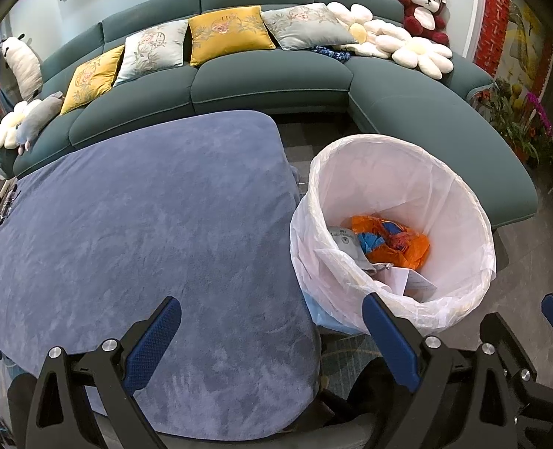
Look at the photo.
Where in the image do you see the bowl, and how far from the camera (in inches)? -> bowl not found
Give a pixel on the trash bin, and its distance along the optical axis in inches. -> x=398, y=174, 12.0 in
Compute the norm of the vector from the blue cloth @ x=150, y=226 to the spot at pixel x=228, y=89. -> 28.8 in
